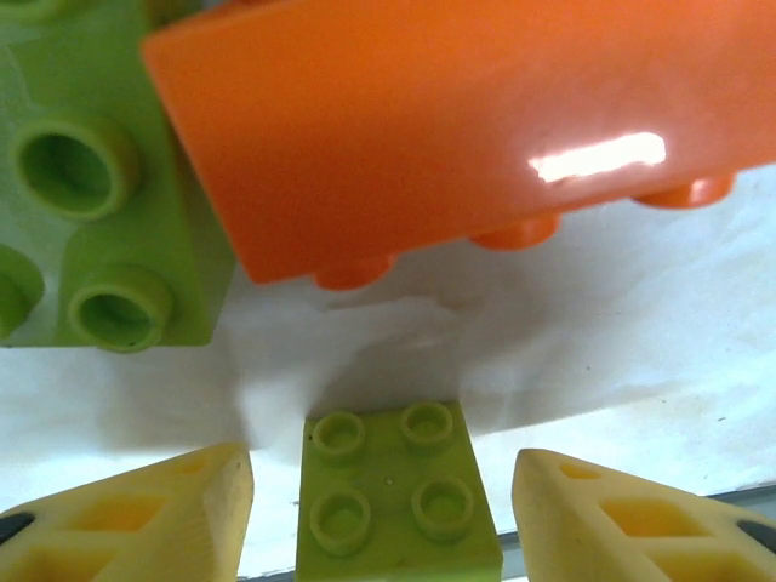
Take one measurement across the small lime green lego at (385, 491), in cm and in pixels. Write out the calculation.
Physical size ≈ 3.2 cm
Edge pixels: (300, 491), (484, 491)
Apparent size = 484 − 300 = 184 px
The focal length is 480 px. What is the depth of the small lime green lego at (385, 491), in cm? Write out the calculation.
Depth = focal length × physical size ÷ apparent size = 480 × 3.2 ÷ 184 = 8.3 cm
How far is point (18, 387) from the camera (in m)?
0.085
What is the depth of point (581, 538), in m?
0.065
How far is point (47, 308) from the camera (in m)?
0.052
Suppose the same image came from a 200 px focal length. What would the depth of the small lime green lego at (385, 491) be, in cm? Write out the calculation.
Depth = focal length × physical size ÷ apparent size = 200 × 3.2 ÷ 184 = 3.5 cm
